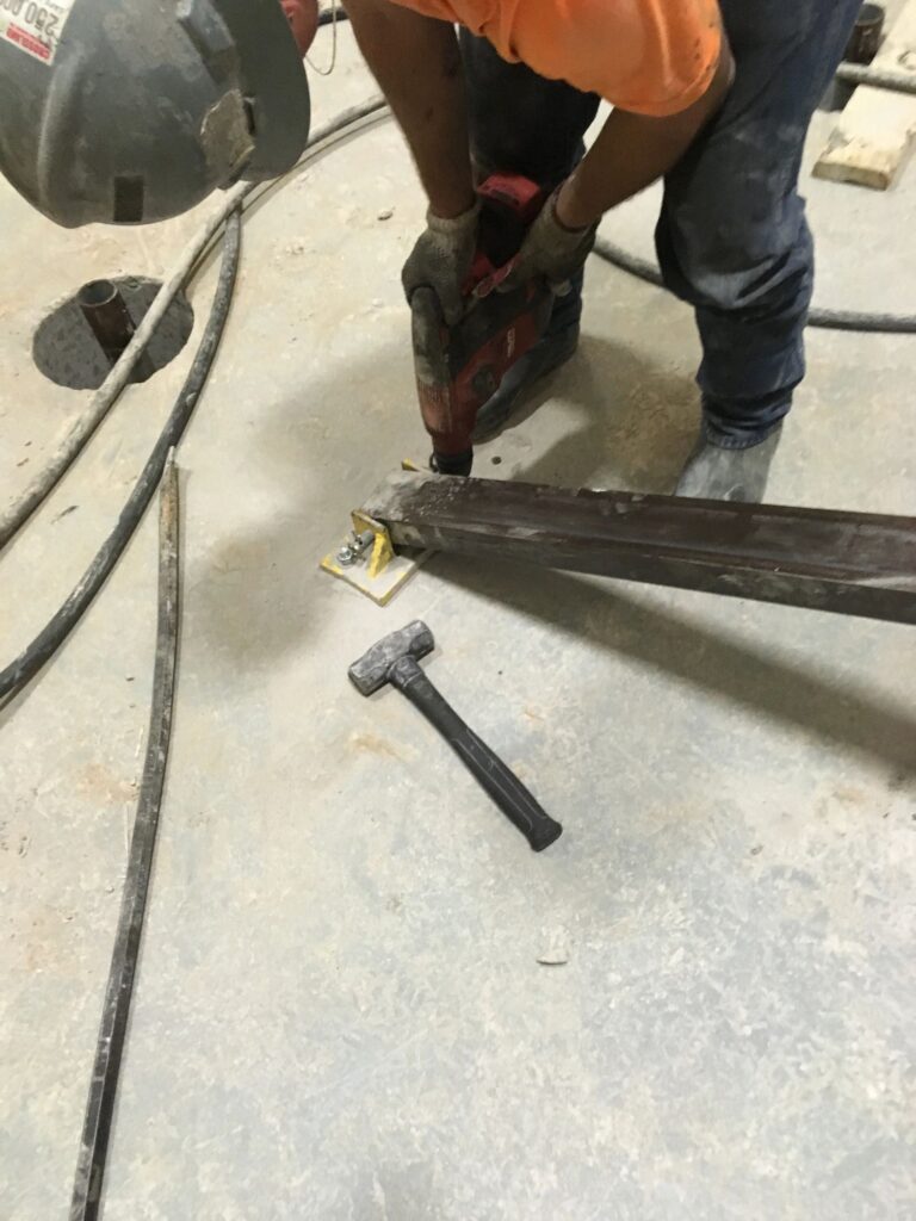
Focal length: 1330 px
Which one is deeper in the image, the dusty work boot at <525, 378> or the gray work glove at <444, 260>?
dusty work boot

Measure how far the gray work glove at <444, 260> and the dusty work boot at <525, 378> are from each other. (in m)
0.4

